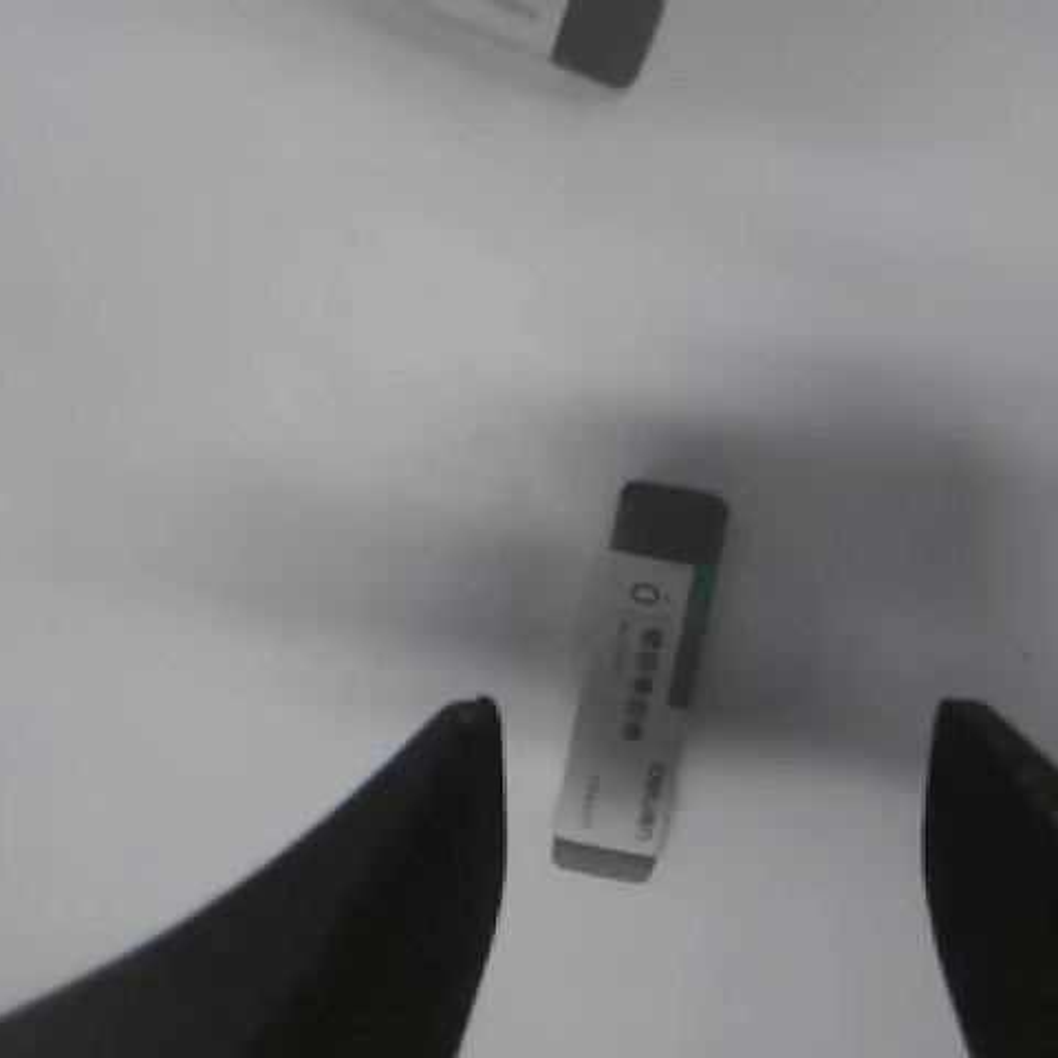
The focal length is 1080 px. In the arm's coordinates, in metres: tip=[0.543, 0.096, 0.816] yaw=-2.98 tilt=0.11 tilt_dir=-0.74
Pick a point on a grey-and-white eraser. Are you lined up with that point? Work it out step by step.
Grey-and-white eraser: pixel (596, 38)
Going straight down, the gripper lands at: (724, 633)
Error right in the picture: about -0.017 m
Error up in the picture: about 0.080 m
Picture right, in the arm's axes = (cos(yaw), sin(yaw)) = (cos(-2.98), sin(-2.98)) = (-0.987, -0.161)
Picture up, in the arm's axes = (-sin(yaw), cos(yaw)) = (0.161, -0.987)
Move = error right * picture right + error up * picture up = -0.017 * (-0.987, -0.161) + 0.080 * (0.161, -0.987) = (0.030, -0.076) m
New position = tip + move = (0.543, 0.096) + (0.030, -0.076) = (0.573, 0.020) m
Distance to move = sqrt(0.030^2 + (-0.076)^2) = 0.082 m
Lined up (within 0.02 m)? 0.082 >= 0.02, so no
